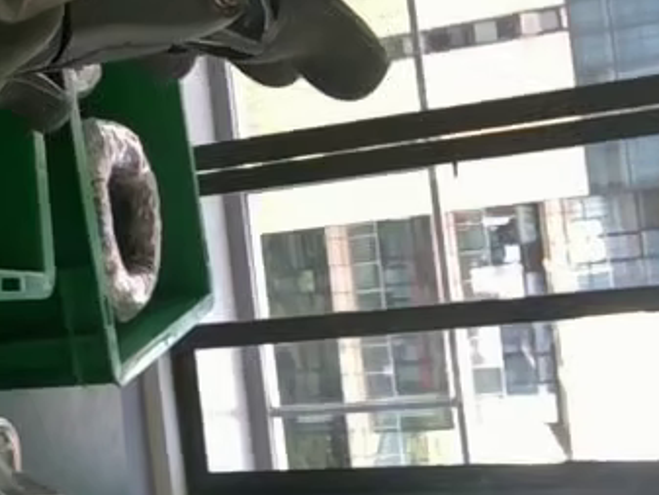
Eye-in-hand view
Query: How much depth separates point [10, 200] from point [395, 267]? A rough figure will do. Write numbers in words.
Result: One hundred ninety-six centimetres.
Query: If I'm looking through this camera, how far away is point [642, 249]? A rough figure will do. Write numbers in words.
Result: Two hundred twenty-eight centimetres.
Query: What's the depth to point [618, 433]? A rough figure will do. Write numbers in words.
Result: Two hundred twenty-nine centimetres.
